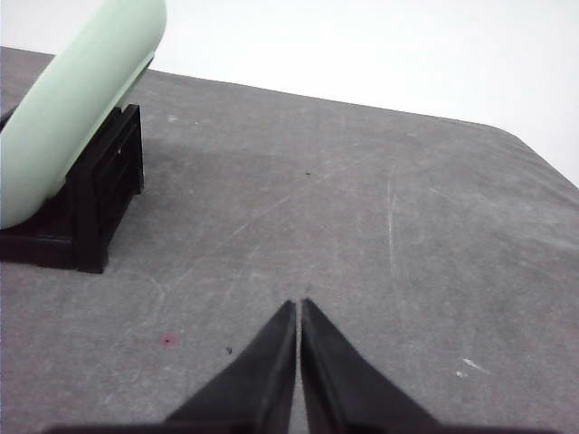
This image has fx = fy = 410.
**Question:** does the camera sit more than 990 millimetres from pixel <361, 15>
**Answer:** Nope.

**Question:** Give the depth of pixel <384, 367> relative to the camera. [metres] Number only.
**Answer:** 0.255

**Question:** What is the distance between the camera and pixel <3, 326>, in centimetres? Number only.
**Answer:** 23.2

